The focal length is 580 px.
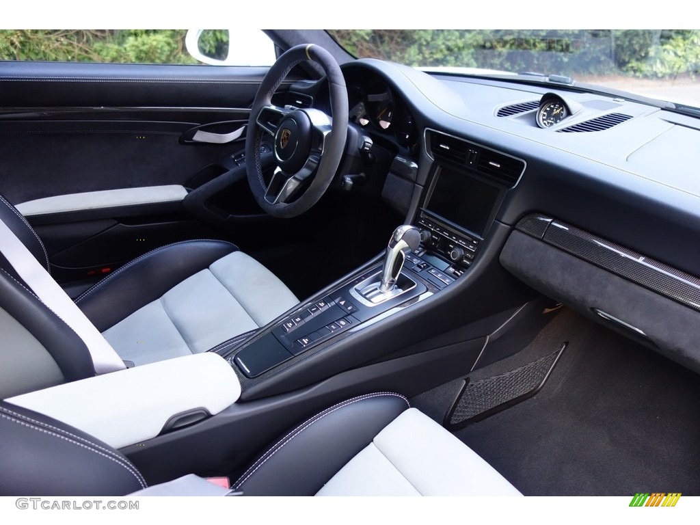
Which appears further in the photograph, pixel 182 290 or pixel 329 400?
pixel 182 290

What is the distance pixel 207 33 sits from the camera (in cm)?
218

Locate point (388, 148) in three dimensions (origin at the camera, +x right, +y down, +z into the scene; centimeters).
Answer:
(13, -38, 191)

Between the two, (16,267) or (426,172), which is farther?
(426,172)

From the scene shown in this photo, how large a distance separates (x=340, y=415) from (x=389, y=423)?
124mm

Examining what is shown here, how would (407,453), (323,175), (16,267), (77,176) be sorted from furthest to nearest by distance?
(77,176)
(323,175)
(407,453)
(16,267)

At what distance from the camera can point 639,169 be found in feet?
4.15

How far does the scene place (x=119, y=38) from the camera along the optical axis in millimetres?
1875

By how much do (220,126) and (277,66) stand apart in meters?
0.71

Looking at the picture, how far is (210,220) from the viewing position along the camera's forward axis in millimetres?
2256

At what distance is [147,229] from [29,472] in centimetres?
152

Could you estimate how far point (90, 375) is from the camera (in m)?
1.07

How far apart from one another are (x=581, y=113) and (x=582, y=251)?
0.45 m

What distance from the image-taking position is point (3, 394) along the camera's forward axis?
93 centimetres

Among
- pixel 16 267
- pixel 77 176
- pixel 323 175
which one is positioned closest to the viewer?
pixel 16 267

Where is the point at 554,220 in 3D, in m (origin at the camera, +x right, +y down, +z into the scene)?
(0.49, -0.10, 1.39)

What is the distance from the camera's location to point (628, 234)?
1242 mm

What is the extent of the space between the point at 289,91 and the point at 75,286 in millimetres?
1062

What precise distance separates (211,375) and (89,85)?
133 cm

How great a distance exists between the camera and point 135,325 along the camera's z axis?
5.42 feet

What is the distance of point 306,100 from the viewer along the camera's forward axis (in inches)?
78.3

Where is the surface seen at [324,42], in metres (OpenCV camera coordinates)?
(-0.10, -0.84, 2.21)
